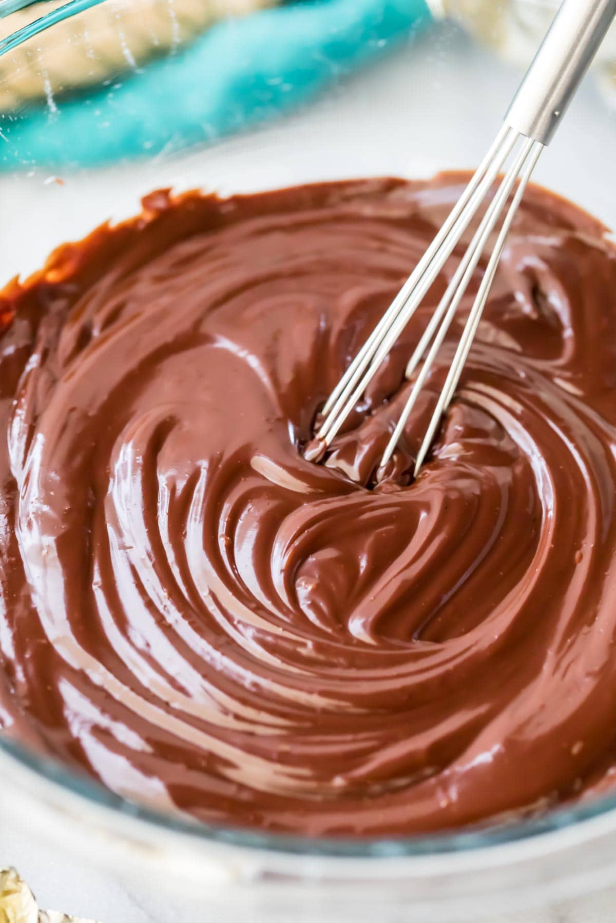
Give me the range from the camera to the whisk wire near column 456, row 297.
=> About 322 millimetres.
